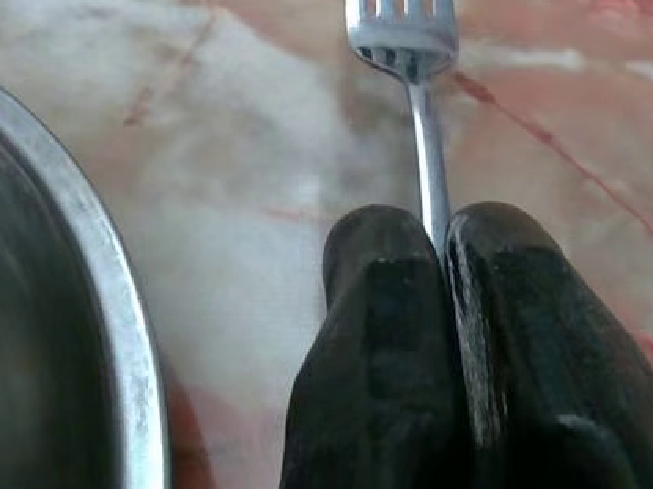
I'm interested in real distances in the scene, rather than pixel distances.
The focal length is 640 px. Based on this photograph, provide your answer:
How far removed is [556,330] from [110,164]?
0.343ft

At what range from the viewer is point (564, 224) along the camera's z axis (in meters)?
0.132

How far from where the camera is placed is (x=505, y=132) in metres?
0.146

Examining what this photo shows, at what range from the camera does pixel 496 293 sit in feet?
0.225

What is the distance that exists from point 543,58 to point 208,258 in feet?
0.337

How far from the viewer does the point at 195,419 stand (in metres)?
0.104

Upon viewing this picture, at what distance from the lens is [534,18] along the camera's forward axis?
17.2 cm

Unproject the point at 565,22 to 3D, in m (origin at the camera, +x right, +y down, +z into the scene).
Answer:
(0.067, -0.062, 0.172)

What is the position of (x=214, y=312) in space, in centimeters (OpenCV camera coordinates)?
(-2.1, 1.3, 11.6)

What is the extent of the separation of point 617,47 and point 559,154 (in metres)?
0.048

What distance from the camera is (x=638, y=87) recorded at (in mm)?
159

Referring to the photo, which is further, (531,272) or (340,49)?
(340,49)

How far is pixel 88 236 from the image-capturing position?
3.60 inches

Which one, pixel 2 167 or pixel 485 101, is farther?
pixel 485 101

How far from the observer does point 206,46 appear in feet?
0.518

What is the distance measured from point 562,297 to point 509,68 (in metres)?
0.108

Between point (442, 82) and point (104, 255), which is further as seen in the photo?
point (442, 82)
